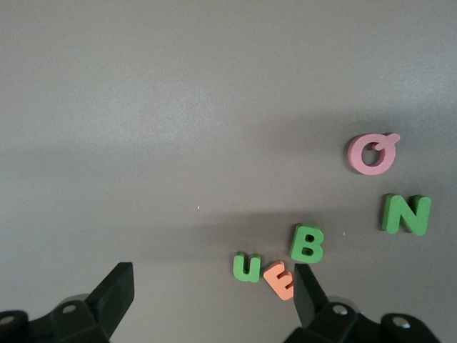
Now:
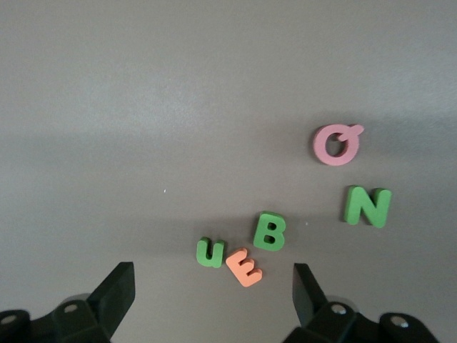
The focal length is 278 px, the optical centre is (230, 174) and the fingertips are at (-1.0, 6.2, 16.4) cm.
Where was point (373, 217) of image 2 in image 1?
[413, 225]
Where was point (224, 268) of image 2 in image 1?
[262, 282]
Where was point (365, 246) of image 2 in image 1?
[406, 254]
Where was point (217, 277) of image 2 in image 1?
[255, 292]
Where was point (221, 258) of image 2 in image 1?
[258, 272]
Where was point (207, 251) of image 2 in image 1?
[244, 265]
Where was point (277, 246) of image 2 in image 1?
[315, 258]
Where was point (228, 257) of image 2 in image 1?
[265, 271]
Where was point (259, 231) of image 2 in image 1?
[297, 243]
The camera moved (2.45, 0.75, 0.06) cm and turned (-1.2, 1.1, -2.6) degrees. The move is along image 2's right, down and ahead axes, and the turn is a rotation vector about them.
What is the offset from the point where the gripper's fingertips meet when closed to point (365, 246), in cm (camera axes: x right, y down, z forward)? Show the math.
Same point in image 1: (406, 254)
Lens distortion: small
With the camera's turn undone = (406, 254) rotated by (1.2, -1.1, 2.6) degrees = (394, 254)
Parallax in x = 394 - 365 = 29 px
Pixels from centre = 394 - 230 = 164 px
Depth = (focal length · move right - pixels from centre · move ahead) / parallax = (278 · 2.45 - 164 · 0.06) / 29 = (681.1 - 9.84) / 29 = 671.26 / 29 = 23.1 cm
Right of the camera ≈ 11.4 cm
Down from the camera ≈ 6.1 cm
From the fingertips = (right, down, depth) - fingertips = (11.4, 6.1, 23.1) - (-1.0, 6.2, 16.4) = (12.4, -0.1, 6.7) cm
Would the fingertips close on that exact spot? no
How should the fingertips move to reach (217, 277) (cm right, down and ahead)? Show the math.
Same point in image 1: (255, 292)
Lens distortion: small
With the camera's turn undone = (255, 292) rotated by (1.2, -1.1, 2.6) degrees = (244, 286)
Parallax in x = 244 - 217 = 27 px
Pixels from centre = 244 - 230 = 14 px
Depth = (focal length · move right - pixels from centre · move ahead) / parallax = (278 · 2.45 - 14 · 0.06) / 27 = (681.1 - 0.84) / 27 = 680.26 / 27 = 25.2 cm
Right of the camera = (x - centre x) · depth / focal length = (217 - 230) · 25.2 / 278 = -1.2 cm
Down from the camera = (y - centre y) · depth / focal length = (277 - 174) · 25.2 / 278 = 9.3 cm
From the fingertips = (right, down, depth) - fingertips = (-1.2, 9.3, 25.2) - (-1.0, 6.2, 16.4) = (-0.2, 3.1, 8.8) cm
Would the fingertips close on that exact spot? no
